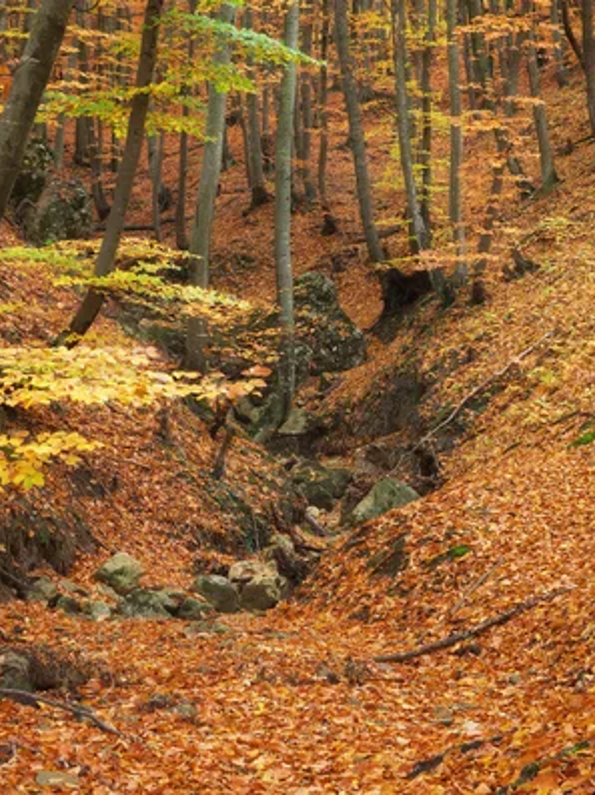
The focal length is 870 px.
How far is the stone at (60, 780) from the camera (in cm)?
525.4
